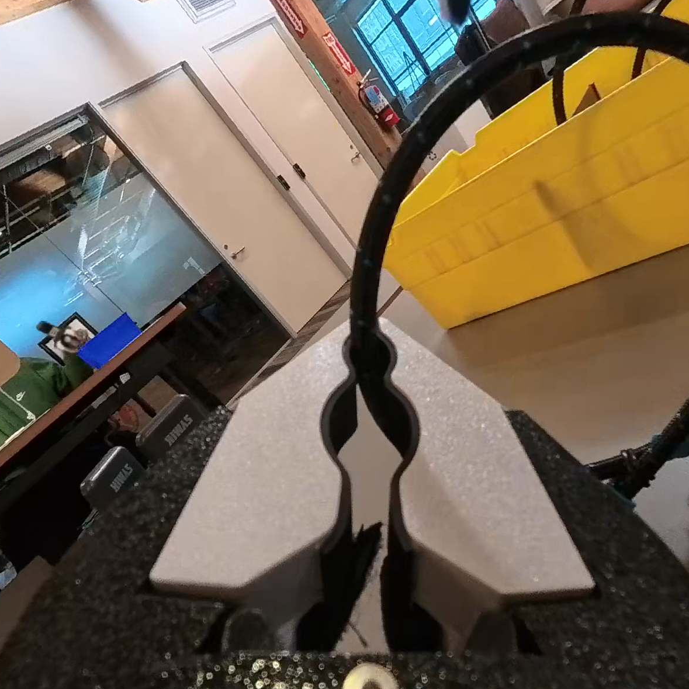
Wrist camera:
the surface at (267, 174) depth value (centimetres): 461
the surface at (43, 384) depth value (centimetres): 199
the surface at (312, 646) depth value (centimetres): 21
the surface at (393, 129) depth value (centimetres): 363
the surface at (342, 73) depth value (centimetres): 345
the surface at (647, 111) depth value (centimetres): 24
